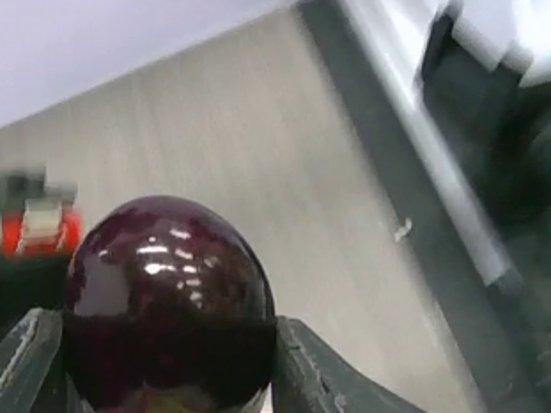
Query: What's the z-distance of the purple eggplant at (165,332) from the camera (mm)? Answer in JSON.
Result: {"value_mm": 122}
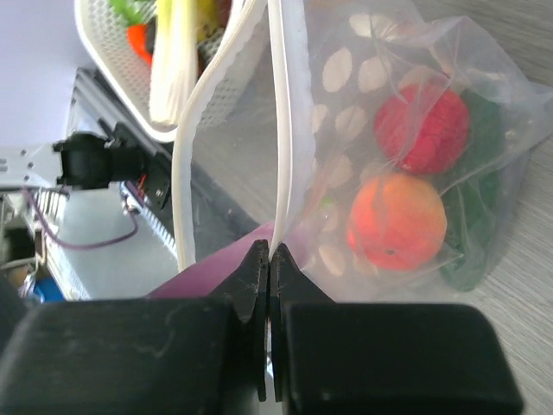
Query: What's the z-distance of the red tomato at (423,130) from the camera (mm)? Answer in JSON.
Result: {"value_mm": 276}
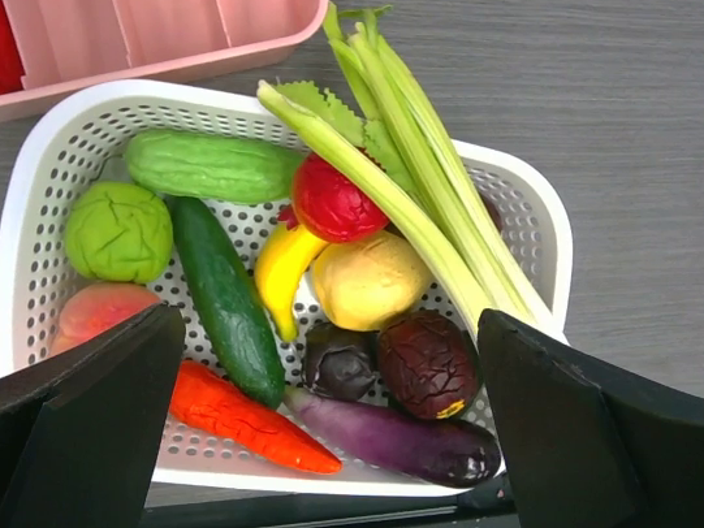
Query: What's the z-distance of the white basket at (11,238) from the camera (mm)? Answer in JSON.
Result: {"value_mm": 280}
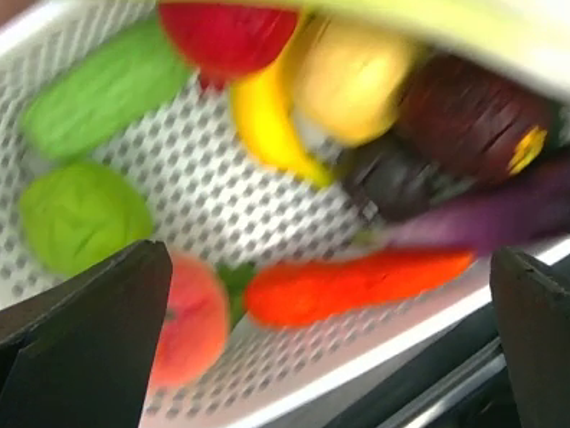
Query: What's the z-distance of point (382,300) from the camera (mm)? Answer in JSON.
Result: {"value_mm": 325}
